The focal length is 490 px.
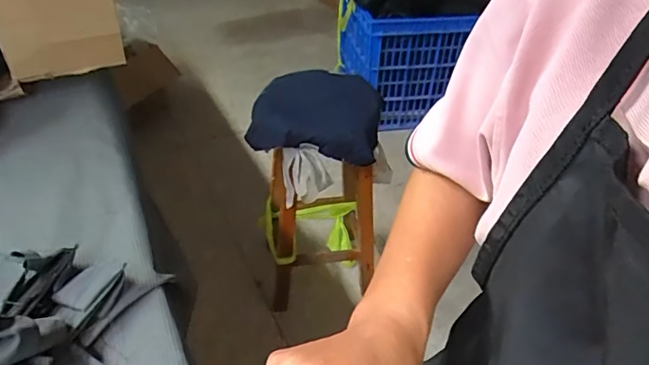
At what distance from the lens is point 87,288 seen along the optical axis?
16.96 inches

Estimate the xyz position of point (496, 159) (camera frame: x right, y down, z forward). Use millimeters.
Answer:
(107, -14, 304)

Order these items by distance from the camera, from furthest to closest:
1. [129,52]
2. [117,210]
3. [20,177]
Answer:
[129,52] → [20,177] → [117,210]

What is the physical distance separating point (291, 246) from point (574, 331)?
1110 mm

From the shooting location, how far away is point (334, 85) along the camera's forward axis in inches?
45.29

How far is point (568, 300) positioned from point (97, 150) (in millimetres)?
598

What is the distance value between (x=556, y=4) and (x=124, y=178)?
19.86 inches

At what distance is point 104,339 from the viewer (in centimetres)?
41.3

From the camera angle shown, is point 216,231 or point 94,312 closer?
point 94,312

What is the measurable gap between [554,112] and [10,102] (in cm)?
78.3

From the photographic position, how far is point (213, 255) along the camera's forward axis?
1.612 m

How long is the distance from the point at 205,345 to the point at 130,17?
166.3 centimetres

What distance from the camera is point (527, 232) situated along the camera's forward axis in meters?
0.226

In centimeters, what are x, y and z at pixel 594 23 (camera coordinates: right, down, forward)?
(11.7, -6.9, 21.1)

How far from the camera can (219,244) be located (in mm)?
1643

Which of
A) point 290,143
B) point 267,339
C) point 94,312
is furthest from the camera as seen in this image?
point 267,339

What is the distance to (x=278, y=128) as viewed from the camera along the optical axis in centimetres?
104.6

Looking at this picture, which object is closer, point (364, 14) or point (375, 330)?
point (375, 330)

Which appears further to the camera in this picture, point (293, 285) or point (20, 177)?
point (293, 285)

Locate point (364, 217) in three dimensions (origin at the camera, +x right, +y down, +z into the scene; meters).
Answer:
(0.101, 0.086, 1.215)

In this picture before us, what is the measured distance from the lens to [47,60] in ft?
2.611

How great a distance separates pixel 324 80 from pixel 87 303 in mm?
848

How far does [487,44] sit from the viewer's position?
0.994ft
